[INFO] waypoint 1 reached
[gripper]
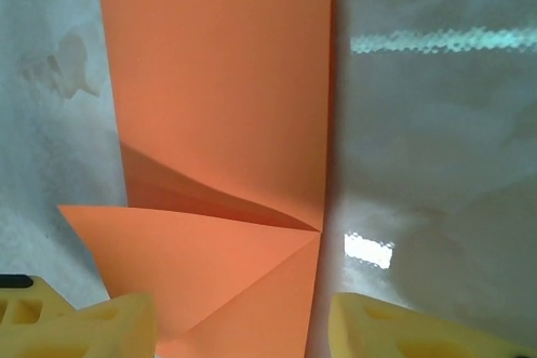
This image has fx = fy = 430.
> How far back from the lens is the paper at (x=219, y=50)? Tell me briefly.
It's 11.9 cm away.
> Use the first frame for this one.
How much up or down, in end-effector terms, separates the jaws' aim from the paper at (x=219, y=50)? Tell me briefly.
Roughly 4.6 cm up.
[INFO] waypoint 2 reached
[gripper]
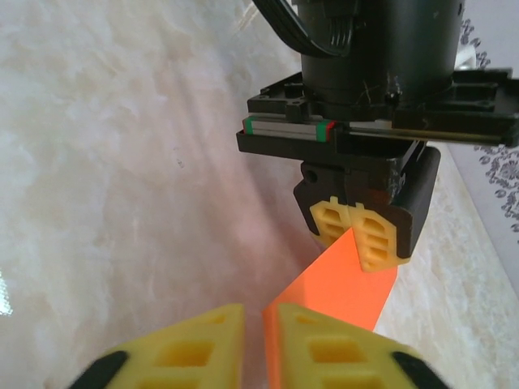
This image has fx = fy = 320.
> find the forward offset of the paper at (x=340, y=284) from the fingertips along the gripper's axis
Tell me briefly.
3.4 cm.
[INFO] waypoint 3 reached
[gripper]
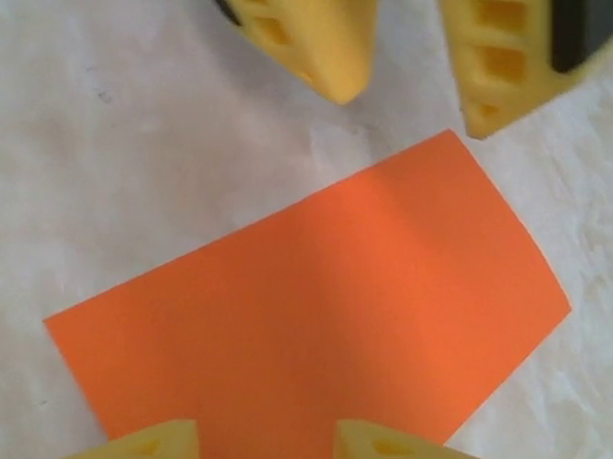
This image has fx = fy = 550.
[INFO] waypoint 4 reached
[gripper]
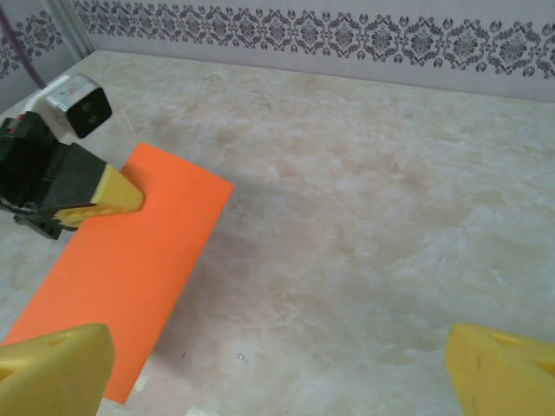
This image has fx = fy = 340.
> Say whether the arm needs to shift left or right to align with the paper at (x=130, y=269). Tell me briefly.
Left, no doubt.
